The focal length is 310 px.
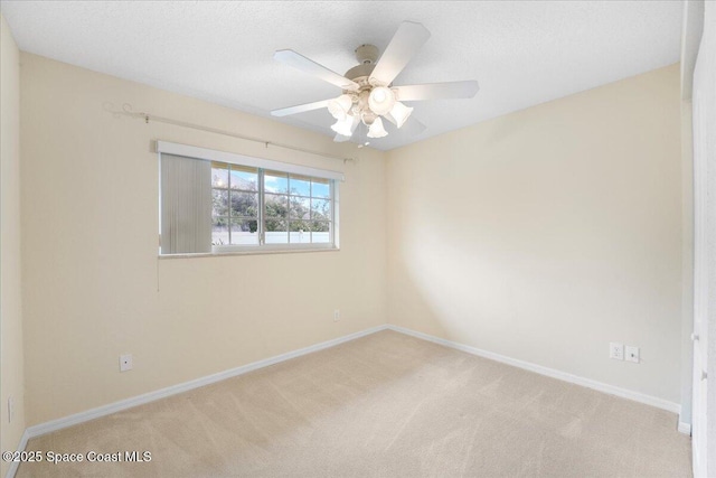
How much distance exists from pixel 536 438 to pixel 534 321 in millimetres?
1133

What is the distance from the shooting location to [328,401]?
230 cm

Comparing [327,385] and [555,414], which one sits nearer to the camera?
[555,414]

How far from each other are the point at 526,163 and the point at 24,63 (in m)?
3.72

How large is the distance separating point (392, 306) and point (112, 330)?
291 centimetres

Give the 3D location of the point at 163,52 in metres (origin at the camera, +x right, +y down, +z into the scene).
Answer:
(-1.21, -1.16, 1.91)

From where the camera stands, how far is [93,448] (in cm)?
179

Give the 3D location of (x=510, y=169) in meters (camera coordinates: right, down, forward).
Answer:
(1.44, -0.65, 2.89)

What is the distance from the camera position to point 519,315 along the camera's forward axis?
2.85 m

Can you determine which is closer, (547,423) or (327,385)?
(547,423)

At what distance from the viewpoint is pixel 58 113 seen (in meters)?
1.99

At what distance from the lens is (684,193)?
197cm

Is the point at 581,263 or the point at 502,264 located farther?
the point at 502,264

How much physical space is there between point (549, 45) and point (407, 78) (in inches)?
34.8

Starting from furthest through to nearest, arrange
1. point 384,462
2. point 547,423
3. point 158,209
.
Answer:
1. point 158,209
2. point 547,423
3. point 384,462

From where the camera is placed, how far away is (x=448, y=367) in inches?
113

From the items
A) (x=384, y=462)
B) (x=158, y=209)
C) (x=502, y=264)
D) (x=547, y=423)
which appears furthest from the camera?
(x=502, y=264)

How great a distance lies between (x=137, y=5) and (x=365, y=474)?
265cm

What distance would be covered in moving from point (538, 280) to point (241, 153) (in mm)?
2907

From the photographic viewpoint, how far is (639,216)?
2209 millimetres

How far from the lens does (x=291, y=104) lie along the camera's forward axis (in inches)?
105

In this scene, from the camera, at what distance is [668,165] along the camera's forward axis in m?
2.10

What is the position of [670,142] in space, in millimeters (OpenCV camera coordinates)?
(2131, -656, 2088)
